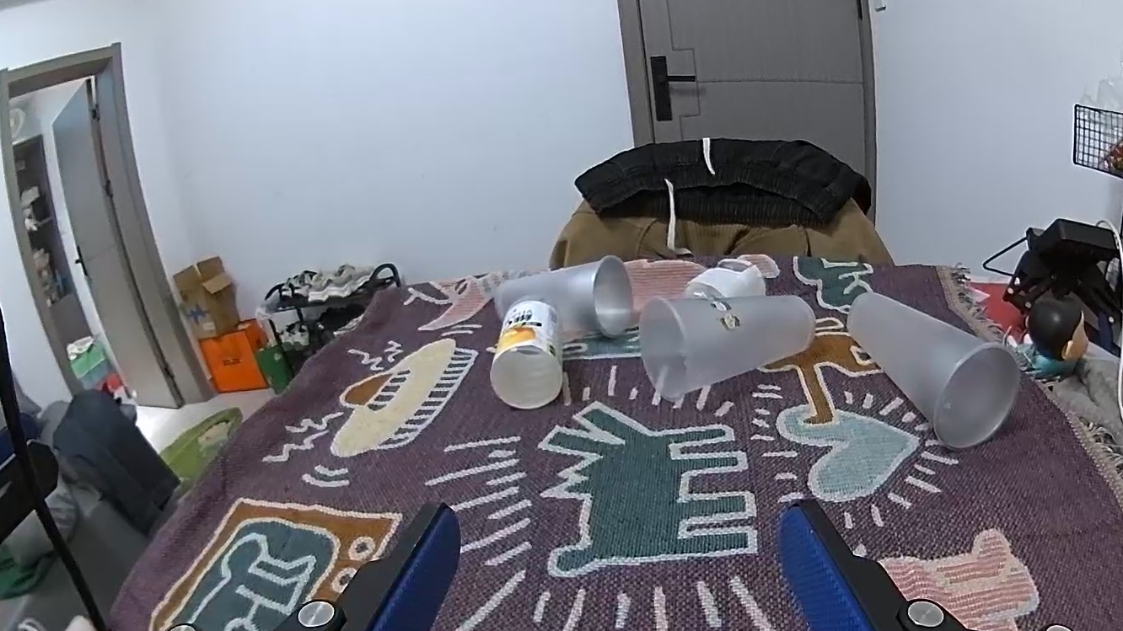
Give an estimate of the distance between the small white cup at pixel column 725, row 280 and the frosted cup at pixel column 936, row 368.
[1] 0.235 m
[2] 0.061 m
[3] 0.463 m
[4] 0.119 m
[1] 0.235 m

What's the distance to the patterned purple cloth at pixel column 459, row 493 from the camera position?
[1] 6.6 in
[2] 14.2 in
[2] 14.2 in

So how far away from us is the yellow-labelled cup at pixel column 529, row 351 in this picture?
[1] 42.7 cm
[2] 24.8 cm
[1] 42.7 cm

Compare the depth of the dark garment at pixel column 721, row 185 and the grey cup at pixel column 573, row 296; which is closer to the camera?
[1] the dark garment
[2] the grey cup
[2] the grey cup

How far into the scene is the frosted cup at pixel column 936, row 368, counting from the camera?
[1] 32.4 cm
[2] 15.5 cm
[1] 32.4 cm

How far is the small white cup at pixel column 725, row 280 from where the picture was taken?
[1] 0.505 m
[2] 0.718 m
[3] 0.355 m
[1] 0.505 m

